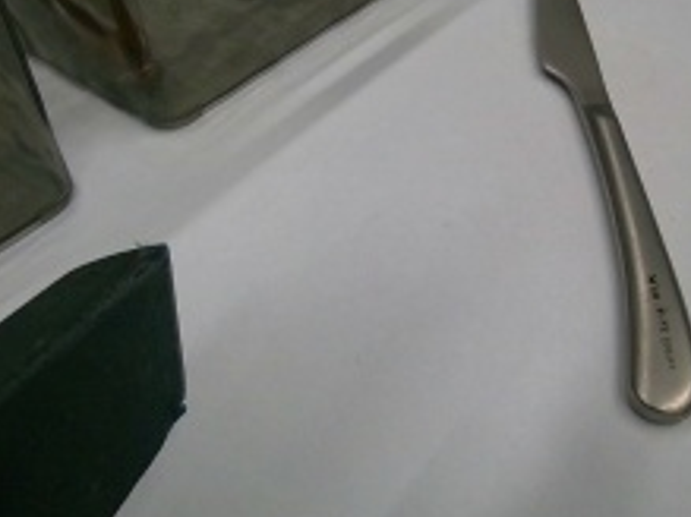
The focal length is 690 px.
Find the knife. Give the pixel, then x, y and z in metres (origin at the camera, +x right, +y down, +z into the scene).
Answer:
(616,200), at (0.082, -0.018, 0.197)

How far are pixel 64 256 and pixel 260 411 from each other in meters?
0.07

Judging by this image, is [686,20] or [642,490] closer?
[642,490]

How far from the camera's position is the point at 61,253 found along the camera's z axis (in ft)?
0.64

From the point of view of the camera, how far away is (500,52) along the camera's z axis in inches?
10.03

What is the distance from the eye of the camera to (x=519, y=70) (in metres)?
0.25

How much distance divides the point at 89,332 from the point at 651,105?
219 mm

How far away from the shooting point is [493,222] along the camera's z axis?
199 mm

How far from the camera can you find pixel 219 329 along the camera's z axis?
0.18 meters

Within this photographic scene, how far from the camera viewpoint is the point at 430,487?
150mm

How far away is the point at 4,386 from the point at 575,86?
8.47 inches

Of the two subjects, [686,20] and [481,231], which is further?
[686,20]

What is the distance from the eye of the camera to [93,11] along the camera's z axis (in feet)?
0.67

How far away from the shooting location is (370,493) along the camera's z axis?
149 mm

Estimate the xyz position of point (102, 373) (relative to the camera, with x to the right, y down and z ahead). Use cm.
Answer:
(-2.5, 1.2, 7.5)

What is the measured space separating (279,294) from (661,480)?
0.10 metres

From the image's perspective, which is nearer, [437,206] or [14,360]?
[14,360]

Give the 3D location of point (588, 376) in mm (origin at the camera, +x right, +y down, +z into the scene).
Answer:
(60, 29, 165)
